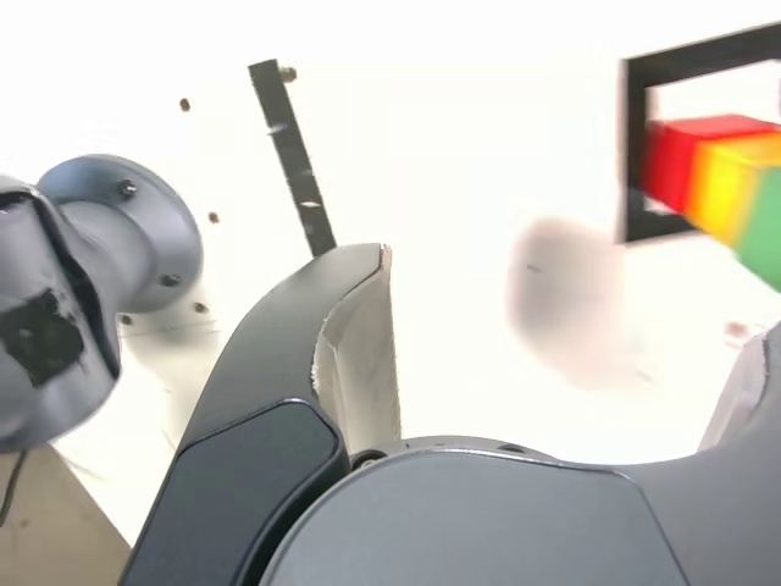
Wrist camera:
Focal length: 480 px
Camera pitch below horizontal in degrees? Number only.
60
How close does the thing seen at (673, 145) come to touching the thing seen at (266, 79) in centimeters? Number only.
18.4
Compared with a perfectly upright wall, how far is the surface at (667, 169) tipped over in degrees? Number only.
4
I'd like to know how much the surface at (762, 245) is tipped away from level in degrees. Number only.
88
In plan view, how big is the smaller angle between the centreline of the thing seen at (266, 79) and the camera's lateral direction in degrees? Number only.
76
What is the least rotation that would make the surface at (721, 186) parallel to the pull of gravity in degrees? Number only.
6
